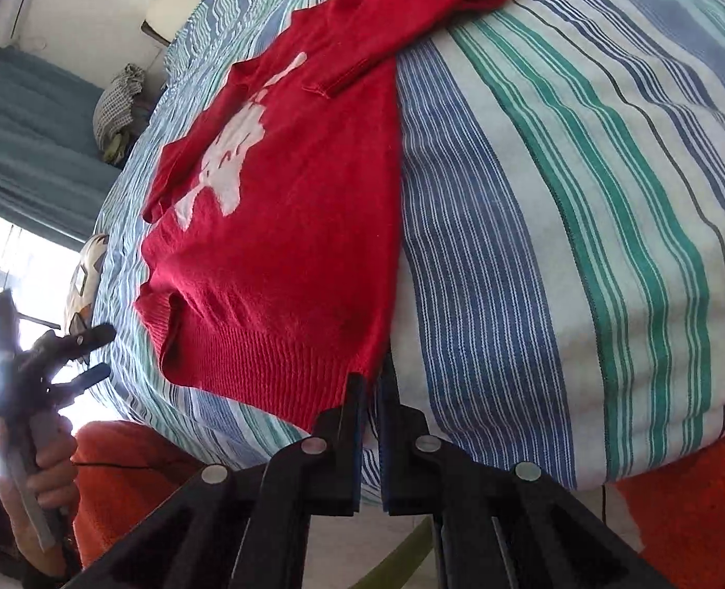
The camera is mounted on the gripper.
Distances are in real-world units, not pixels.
Between the spot at (474, 186) and the spot at (397, 253), the distance is 2 inches.
The range from the camera to the spot at (256, 128) is 11 inches.
The distance of the spot at (256, 128) from the spot at (185, 470) is about 17 inches.
The distance from the camera to the spot at (185, 470) is 14 inches.
The camera sees the spot at (385, 60) at a depth of 7 inches.
The straight-line distance between the spot at (403, 151) and the spot at (385, 60) is 4 inches.
The spot at (403, 151) lies at roughly 6 inches from the camera.
Measured from the camera, the spot at (571, 251) is 4 inches away.
